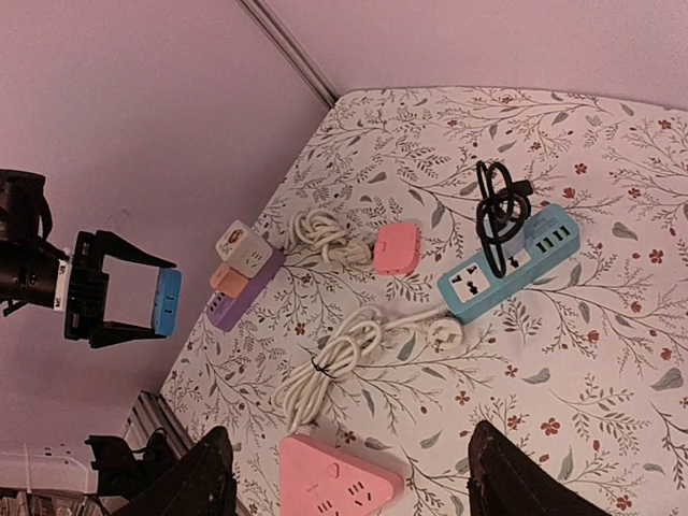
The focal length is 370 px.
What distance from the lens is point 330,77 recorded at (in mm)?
709

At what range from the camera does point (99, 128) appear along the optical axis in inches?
18.22

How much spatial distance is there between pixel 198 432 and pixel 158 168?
17.17 inches

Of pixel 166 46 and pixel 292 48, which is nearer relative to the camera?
pixel 166 46

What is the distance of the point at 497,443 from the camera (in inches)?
2.98

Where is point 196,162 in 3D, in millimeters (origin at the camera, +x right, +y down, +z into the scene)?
(-266, -166, 604)

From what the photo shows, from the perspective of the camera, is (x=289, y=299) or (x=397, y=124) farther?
(x=397, y=124)

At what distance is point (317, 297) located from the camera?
0.495 metres

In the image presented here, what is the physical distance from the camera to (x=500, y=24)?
39.3cm

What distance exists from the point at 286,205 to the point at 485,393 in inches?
17.80

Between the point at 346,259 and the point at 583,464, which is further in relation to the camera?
the point at 346,259

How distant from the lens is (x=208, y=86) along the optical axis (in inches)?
22.62

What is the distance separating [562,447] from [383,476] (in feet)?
0.556

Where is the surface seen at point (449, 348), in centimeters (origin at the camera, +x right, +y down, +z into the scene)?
(10.4, 9.3, 35.0)

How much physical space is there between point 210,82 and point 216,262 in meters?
0.341

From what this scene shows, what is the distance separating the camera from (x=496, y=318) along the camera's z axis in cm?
35.1

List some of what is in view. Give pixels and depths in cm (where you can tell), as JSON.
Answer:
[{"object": "block", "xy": [167, 304], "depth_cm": 31.1}, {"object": "bundled white cable", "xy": [334, 360]}]

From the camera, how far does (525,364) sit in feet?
1.027
